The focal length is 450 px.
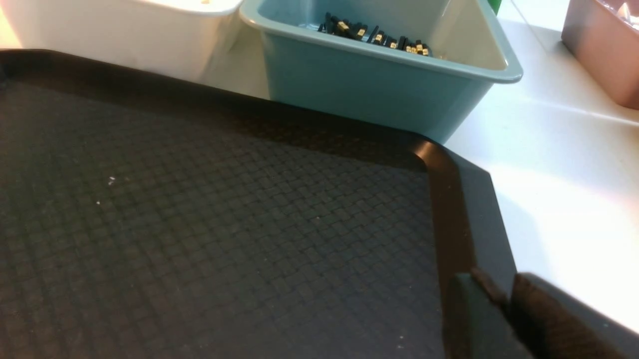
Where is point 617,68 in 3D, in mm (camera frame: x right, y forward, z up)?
(363, 572, 150)

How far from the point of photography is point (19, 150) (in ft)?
1.031

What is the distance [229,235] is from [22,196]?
131mm

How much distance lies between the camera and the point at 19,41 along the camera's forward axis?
41.0cm

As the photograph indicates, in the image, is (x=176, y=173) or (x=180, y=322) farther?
(x=176, y=173)

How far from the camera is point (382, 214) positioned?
33.3cm

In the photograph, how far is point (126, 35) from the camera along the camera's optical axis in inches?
15.25

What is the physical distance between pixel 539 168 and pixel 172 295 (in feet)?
1.126

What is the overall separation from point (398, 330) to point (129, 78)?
1.017 feet

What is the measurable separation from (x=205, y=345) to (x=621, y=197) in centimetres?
38.2

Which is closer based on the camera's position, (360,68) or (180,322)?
(180,322)

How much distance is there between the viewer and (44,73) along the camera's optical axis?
388mm

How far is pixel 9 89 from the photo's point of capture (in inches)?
14.39

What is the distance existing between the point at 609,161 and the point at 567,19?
0.341 m

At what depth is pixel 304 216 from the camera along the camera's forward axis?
12.46 inches

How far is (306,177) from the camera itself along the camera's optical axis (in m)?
0.349

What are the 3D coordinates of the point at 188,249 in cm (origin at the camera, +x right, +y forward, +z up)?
(-8.6, 27.6, -3.8)

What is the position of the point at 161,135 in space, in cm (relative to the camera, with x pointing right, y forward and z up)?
(-13.1, 35.6, 4.1)

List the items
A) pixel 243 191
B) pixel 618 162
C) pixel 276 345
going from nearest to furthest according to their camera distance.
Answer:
1. pixel 276 345
2. pixel 243 191
3. pixel 618 162

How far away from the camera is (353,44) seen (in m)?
0.351

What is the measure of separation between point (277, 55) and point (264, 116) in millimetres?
56

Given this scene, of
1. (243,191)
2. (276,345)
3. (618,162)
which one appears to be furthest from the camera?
(618,162)
